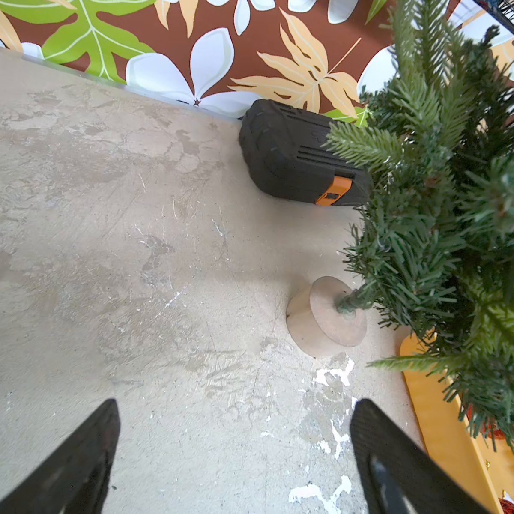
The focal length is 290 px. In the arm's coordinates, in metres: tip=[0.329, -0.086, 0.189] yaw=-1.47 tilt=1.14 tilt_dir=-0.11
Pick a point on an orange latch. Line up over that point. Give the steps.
Orange latch: pixel (339, 185)
Spot straight below the gripper: (146, 451)
Gap right in the picture: about 0.218 m
Gap up in the picture: about 0.317 m
Picture right, in the arm's axes = (cos(yaw), sin(yaw)) = (cos(-1.47), sin(-1.47)) = (0.101, -0.995)
Picture up, in the arm's axes = (-sin(yaw), cos(yaw)) = (0.995, 0.101)
Move = gap right * picture right + gap up * picture up = 0.218 * (0.101, -0.995) + 0.317 * (0.995, 0.101) = (0.337, -0.185) m
Goal = tip + move = (0.329, -0.086) + (0.337, -0.185) = (0.666, -0.271) m
Distance to move = sqrt(0.337^2 + (-0.185)^2) = 0.384 m
Already lined up (within 0.02 m)? 0.384 >= 0.02, so no
